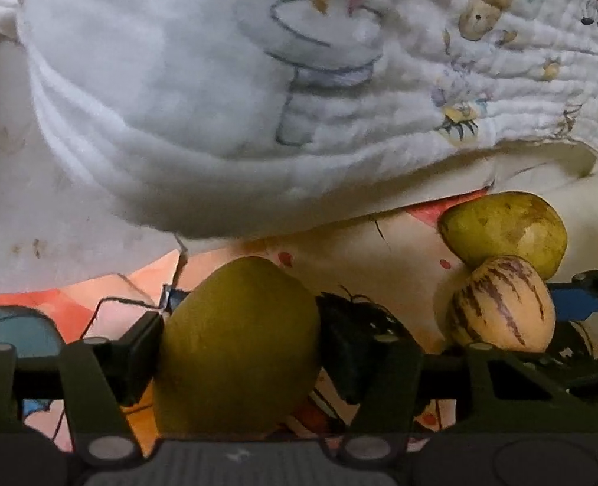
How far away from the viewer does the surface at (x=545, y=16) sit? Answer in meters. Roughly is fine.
about 0.16m

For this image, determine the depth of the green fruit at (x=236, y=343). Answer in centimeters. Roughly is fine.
about 12cm

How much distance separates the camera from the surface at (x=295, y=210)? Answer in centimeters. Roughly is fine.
about 10cm

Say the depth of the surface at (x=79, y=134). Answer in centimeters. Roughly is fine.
about 7cm

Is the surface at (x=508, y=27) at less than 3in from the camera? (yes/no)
no

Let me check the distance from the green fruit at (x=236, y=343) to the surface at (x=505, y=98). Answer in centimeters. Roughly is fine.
about 16cm

